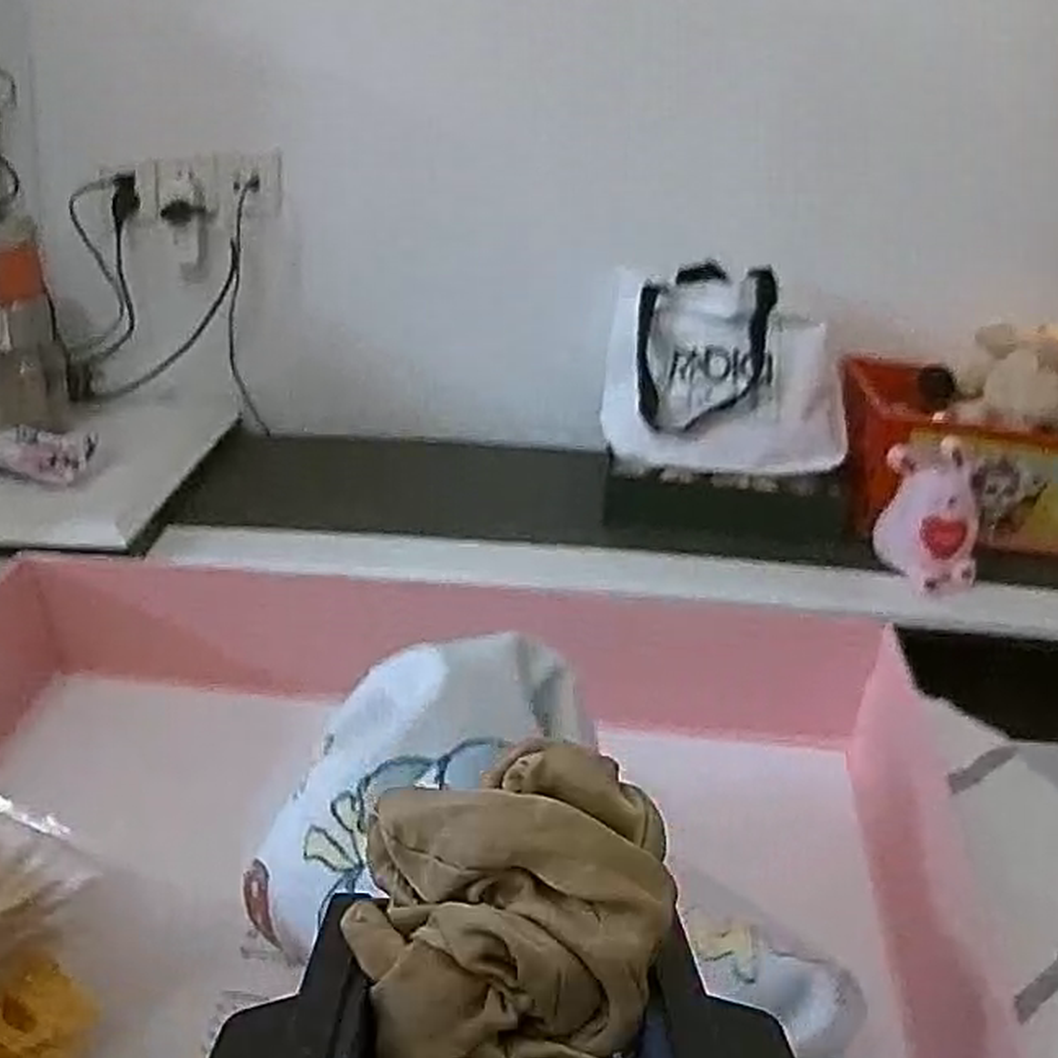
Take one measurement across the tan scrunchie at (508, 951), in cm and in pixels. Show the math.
Physical span ≈ 3.0 cm
Edges: (373, 991), (655, 953)
Span in pixels = √((655 − 373)² + (991 − 953)²) = 285 px
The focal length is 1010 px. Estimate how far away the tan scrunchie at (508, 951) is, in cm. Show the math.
Depth = focal length × physical span ÷ span in pixels = 1010 × 3.0 ÷ 285 = 10.6 cm
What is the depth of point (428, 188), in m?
1.220
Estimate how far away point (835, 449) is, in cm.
108.3
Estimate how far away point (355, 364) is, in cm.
136.4
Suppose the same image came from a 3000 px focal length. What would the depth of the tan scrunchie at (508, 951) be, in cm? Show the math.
Depth = focal length × physical span ÷ span in pixels = 3000 × 3.0 ÷ 285 = 31.6 cm
